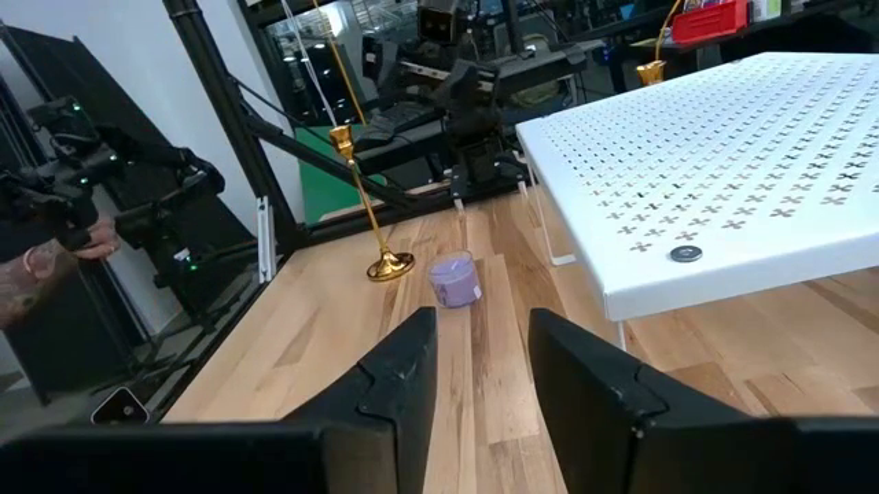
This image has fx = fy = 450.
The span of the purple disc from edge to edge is 4.8 cm.
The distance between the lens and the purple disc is 45.3 cm.
